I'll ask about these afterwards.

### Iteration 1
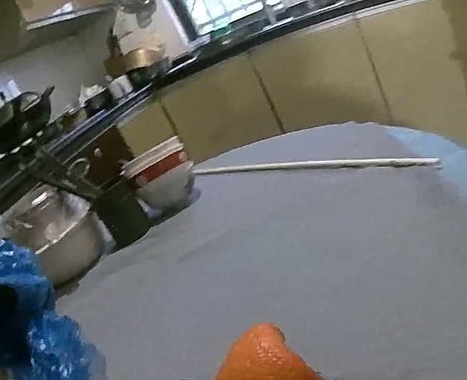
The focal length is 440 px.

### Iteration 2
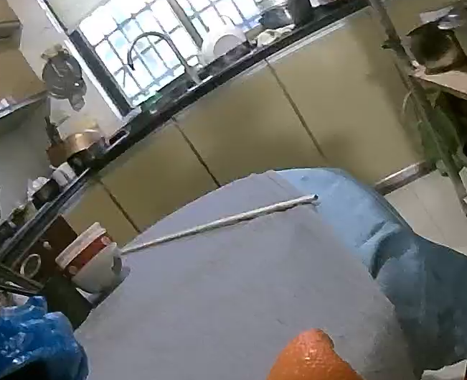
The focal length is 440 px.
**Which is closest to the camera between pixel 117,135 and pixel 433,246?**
pixel 433,246

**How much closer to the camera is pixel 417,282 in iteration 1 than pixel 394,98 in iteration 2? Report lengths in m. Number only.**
1.28

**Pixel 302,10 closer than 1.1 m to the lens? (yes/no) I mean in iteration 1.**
No.

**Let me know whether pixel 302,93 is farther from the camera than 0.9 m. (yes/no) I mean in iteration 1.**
Yes.

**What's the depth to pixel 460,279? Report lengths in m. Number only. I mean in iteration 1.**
0.32

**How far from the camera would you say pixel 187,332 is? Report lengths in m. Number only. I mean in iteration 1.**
0.43

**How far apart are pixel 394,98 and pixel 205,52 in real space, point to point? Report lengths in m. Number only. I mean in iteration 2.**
0.77

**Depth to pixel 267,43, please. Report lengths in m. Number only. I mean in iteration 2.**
1.65

